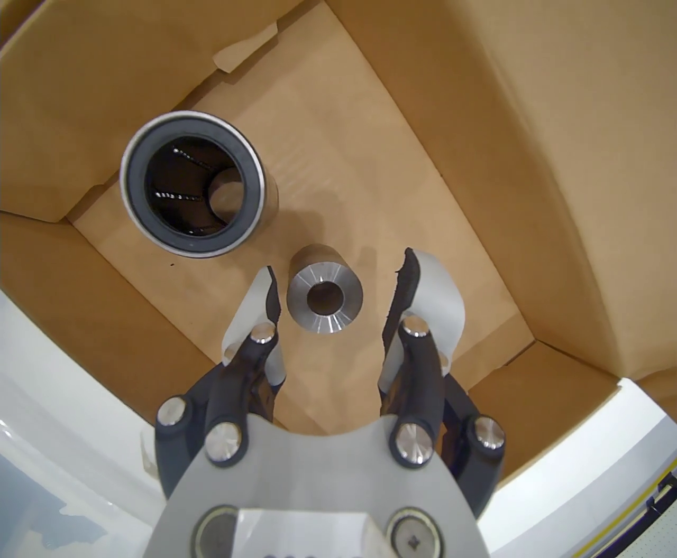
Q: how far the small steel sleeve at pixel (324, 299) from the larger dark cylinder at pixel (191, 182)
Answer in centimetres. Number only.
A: 8.8
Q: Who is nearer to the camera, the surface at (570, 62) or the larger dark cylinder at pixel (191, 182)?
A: surface at (570, 62)
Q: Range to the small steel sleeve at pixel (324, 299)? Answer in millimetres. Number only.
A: 121
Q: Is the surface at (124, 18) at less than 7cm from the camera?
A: No
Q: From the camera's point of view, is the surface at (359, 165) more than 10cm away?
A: Yes
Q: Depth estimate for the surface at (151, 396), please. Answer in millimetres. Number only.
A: 118
